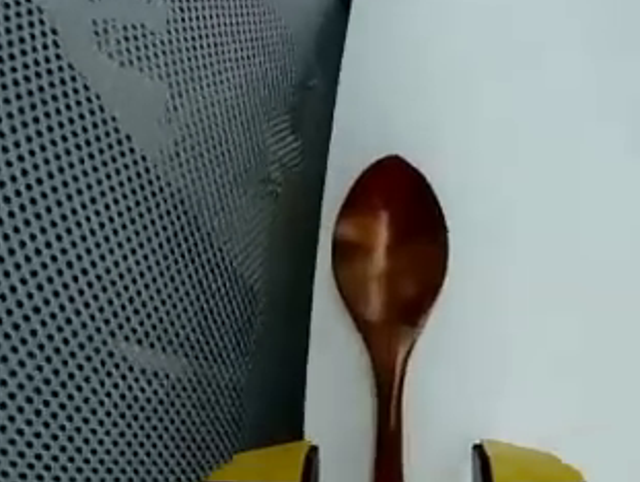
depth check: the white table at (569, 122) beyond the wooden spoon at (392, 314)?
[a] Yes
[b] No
a
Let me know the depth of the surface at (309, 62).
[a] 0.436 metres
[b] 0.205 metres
b
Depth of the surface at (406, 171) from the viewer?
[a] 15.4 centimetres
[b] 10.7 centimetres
a
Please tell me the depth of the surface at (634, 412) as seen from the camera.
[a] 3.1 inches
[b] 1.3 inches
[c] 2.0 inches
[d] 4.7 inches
d
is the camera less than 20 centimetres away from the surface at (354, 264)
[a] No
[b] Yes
b
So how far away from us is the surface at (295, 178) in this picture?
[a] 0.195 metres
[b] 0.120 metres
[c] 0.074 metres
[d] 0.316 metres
a
